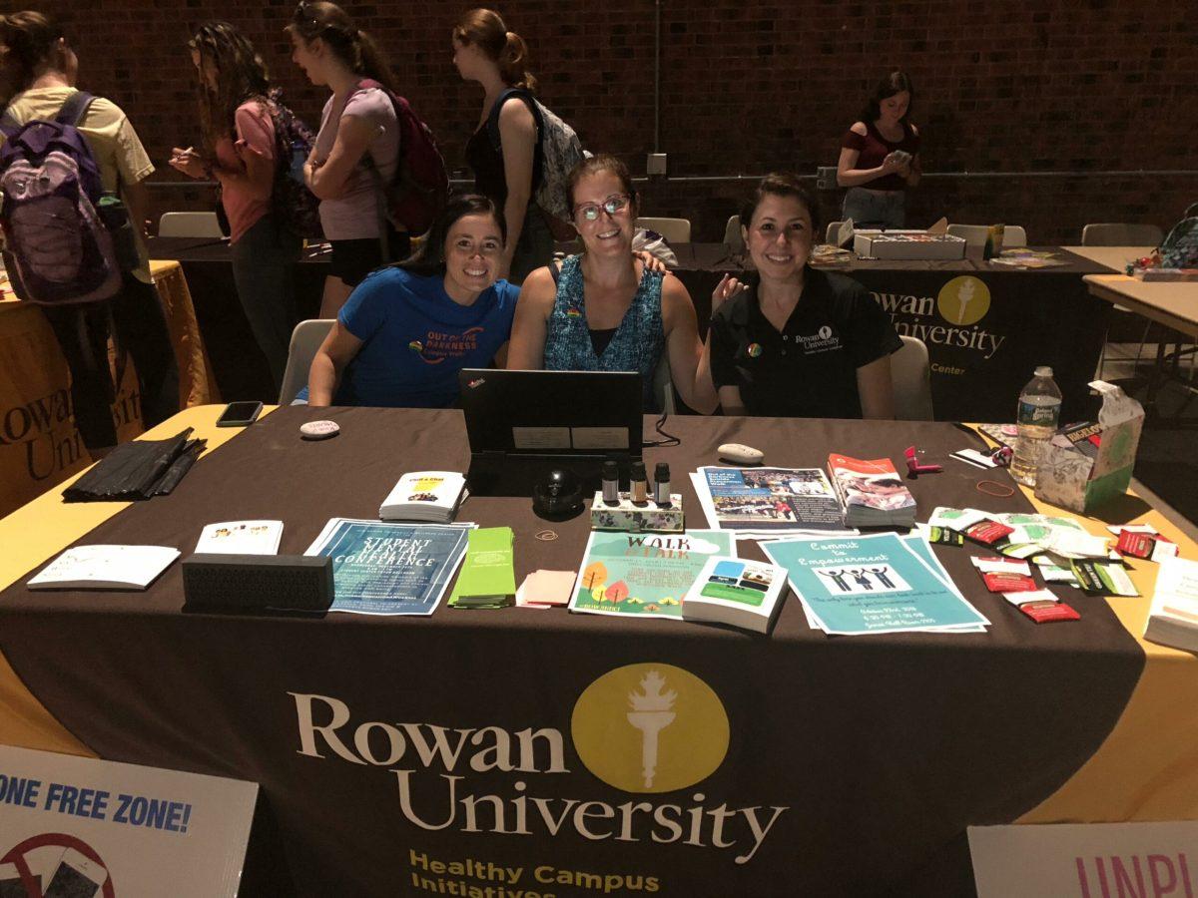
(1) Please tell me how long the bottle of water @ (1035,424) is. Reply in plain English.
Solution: Looks like 0.22 m.
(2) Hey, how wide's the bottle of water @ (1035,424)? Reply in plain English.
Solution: Somewhere near 0.08 m.
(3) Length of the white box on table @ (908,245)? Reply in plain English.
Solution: About 0.40 m, I think.
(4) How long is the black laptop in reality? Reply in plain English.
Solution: My estimate is 0.32 m.
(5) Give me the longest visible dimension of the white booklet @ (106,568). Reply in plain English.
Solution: About 0.24 m.
